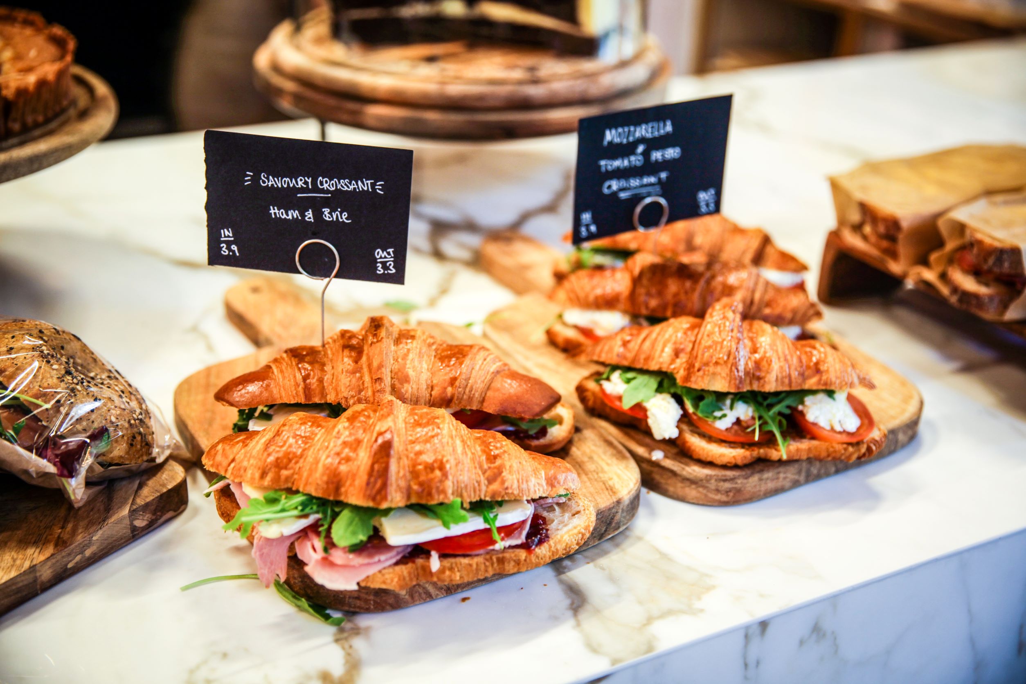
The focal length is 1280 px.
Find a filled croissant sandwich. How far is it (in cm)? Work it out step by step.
Position in the image: (391, 502)
Edges: (212, 489), (594, 514)
Apparent size = sqrt((594 - 212)^2 + (514 - 489)^2) = 383 px
True size: about 17.3 cm
Depth = focal length * true size / apparent size = 1280 * 17.3 / 383 = 57.8 cm
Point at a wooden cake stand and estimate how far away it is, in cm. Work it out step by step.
Position in the image: (447, 84)
Edges: (257, 75), (663, 96)
Apparent size = sqrt((663 - 257)^2 + (96 - 75)^2) = 407 px
True size: about 28.4 cm
Depth = focal length * true size / apparent size = 1280 * 28.4 / 407 = 89.3 cm
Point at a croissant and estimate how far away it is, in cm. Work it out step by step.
Position in the image: (388, 457)
Edges: (206, 451), (576, 473)
Apparent size = sqrt((576 - 206)^2 + (473 - 451)^2) = 371 px
True size: about 16.7 cm
Depth = focal length * true size / apparent size = 1280 * 16.7 / 371 = 57.6 cm
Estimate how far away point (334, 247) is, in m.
0.663
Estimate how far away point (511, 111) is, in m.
0.883
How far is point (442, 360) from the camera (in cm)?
65.6
